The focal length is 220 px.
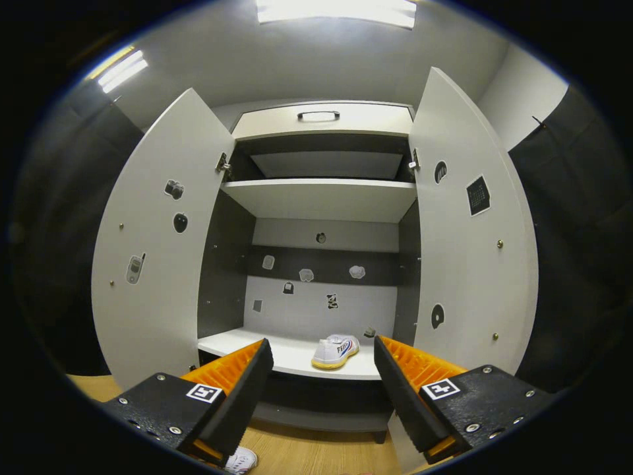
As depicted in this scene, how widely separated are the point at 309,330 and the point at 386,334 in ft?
0.871

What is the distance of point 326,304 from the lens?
686mm

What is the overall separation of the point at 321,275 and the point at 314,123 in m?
0.545

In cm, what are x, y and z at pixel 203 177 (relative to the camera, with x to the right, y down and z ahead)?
(-24.8, -15.1, 39.8)

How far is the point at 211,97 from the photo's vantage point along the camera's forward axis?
1643 millimetres

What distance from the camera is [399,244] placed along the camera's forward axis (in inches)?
26.55

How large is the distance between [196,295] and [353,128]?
1.919ft

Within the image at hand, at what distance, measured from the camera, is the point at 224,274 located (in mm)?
562

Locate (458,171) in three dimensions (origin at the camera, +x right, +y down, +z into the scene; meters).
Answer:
(0.183, -0.098, 0.216)

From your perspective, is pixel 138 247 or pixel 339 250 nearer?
pixel 138 247

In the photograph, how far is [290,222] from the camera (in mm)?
773

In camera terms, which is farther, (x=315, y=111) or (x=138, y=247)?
(x=315, y=111)

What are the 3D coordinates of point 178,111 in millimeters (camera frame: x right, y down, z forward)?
(-259, -270, 259)

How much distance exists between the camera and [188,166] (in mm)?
338

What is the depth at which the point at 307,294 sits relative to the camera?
703 mm

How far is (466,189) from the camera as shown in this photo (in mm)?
200

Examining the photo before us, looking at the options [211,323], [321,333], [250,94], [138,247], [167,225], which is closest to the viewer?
[138,247]

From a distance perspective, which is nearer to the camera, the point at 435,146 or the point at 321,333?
the point at 435,146

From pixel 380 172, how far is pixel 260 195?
1.342 ft

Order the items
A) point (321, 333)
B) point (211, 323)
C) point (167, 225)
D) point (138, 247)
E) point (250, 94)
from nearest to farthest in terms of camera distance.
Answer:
point (138, 247), point (167, 225), point (211, 323), point (321, 333), point (250, 94)

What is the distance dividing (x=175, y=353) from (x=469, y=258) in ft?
1.767

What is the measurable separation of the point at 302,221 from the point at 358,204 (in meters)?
0.271

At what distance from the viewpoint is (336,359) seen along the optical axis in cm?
36.7
